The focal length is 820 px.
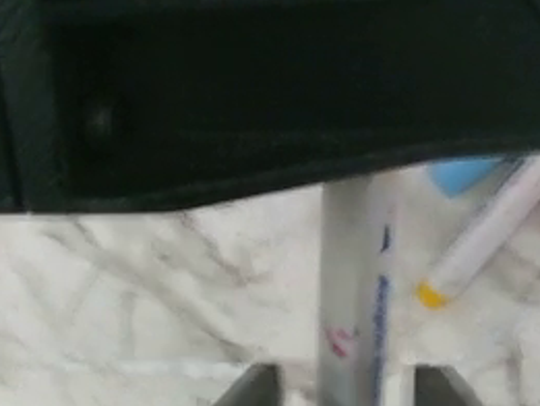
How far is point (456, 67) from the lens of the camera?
10.9 cm

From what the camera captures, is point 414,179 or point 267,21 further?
point 414,179

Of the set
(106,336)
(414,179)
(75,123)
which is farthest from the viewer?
(106,336)

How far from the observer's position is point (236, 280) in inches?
11.50

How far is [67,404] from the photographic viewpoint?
326 mm

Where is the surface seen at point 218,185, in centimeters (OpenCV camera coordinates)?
(-0.6, -0.2, 10.3)

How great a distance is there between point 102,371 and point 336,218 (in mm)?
207

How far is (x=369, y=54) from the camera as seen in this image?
106 mm

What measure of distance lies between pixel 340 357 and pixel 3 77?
7.6 cm

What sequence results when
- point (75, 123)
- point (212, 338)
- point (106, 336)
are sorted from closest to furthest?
point (75, 123), point (212, 338), point (106, 336)

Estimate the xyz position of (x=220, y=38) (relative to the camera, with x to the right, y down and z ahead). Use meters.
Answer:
(-0.006, -0.020, 0.103)

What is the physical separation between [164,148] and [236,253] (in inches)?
7.45

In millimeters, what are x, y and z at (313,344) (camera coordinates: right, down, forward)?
(15, 49, 278)

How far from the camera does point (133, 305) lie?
313mm

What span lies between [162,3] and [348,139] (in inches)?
1.21

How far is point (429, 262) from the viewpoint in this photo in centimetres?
26.0

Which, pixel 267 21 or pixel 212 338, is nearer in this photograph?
pixel 267 21

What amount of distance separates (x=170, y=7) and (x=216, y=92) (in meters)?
0.015

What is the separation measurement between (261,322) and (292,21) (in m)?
0.195

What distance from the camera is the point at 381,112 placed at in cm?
11.0

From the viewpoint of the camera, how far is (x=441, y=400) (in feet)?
0.375

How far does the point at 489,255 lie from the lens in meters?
0.247

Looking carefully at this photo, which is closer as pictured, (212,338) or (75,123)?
(75,123)
